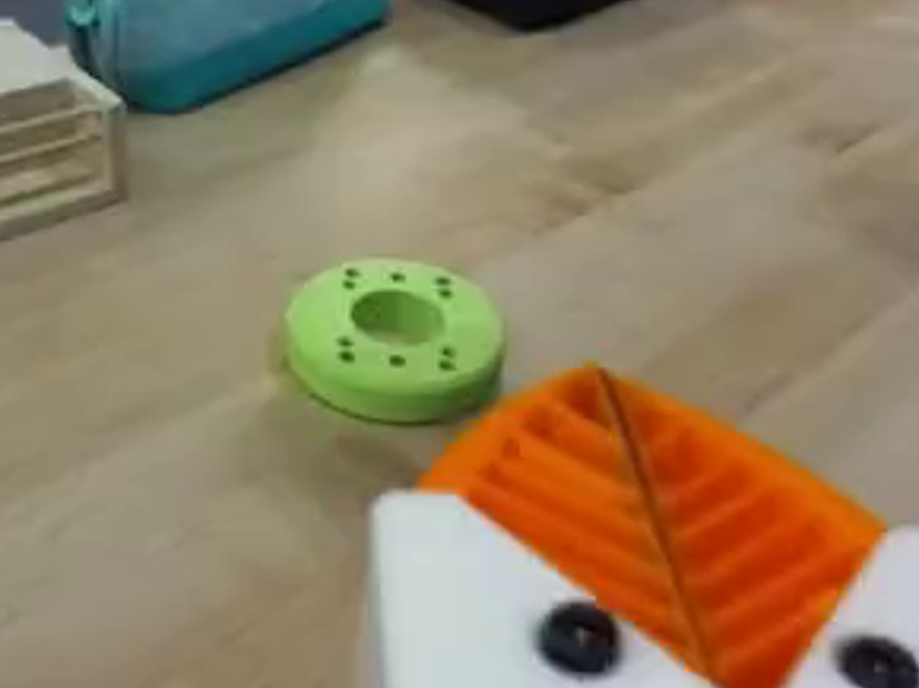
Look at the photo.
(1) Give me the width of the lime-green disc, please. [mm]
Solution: 85
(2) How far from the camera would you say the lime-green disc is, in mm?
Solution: 478
